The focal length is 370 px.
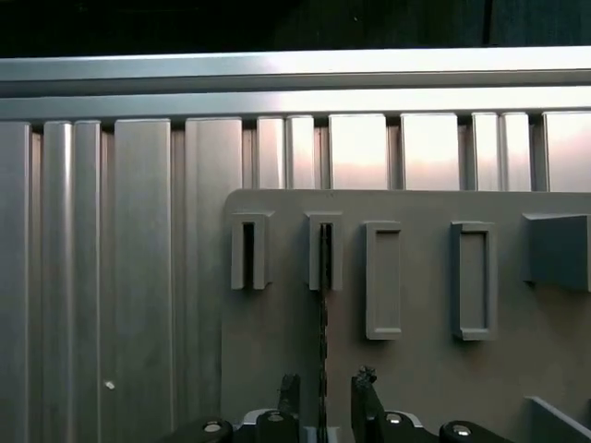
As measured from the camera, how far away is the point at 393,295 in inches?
7.22

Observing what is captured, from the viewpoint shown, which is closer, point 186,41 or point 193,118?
point 193,118

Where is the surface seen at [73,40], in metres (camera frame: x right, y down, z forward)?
(-0.628, -0.531, 1.029)

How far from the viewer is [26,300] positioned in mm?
197

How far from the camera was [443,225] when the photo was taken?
19.3 cm

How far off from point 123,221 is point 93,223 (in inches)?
0.64

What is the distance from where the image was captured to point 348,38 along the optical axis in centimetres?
103.9

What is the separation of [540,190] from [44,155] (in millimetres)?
276

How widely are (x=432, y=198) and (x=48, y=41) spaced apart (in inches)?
49.18

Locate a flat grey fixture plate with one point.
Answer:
(416, 389)

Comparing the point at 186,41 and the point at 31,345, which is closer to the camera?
the point at 31,345

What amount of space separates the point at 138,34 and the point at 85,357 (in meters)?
1.09

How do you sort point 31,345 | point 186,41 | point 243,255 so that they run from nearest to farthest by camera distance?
point 243,255 < point 31,345 < point 186,41

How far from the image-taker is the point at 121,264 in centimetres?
19.8

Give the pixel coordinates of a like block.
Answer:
[247, 252]

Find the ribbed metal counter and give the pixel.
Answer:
[139,278]

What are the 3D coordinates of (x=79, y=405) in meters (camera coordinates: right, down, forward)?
(-0.117, 0.098, 0.197)

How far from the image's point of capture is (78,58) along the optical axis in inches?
7.86

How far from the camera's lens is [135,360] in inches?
7.76

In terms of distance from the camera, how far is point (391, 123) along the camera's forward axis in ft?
0.67

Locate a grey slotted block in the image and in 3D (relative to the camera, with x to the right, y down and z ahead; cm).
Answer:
(323, 252), at (1.3, 1.2, 16.8)
